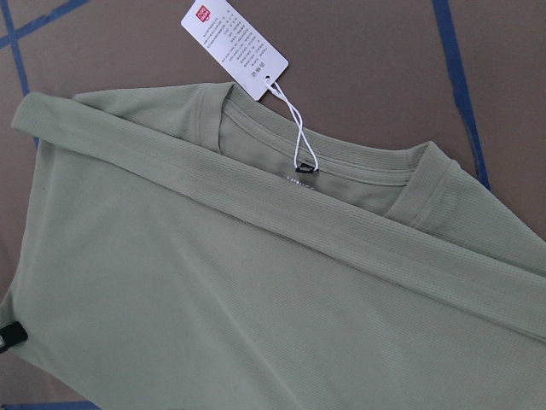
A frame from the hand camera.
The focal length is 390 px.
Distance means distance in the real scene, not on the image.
Pixel <244, 129> lies at a distance from pixel <406, 79> of about thirteen centimetres.
From the lens, pixel <128, 196> is about thirty-seven centimetres away.
Out of pixel <244, 129> and pixel <406, 79>, the one further from the camera is pixel <244, 129>.
The image puts pixel <533, 121> at a depth of twenty-six centimetres.
Along the camera's viewing axis, pixel <306, 207> is thirty-two centimetres out.
From pixel <128, 196> to pixel <533, 121> it is thirty-three centimetres.
Along the camera's viewing axis, pixel <198, 243> is thirty-five centimetres out.
A string stretched from pixel <198, 243> to pixel <306, 207> would measure ten centimetres.
